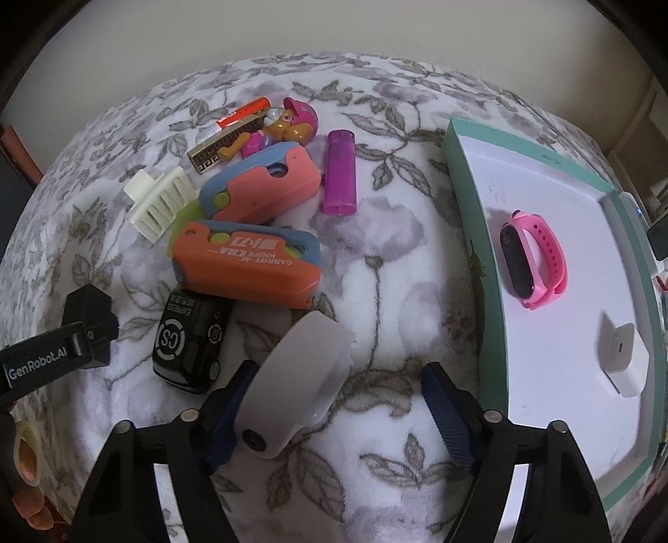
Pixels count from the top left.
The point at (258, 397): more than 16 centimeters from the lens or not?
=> nope
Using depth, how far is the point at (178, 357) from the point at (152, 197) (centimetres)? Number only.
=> 10.6
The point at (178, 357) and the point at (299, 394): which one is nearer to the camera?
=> point at (299, 394)
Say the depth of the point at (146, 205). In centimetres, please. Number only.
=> 12.2
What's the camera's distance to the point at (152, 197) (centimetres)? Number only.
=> 12.4
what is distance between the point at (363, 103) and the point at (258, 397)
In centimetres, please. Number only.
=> 25.2
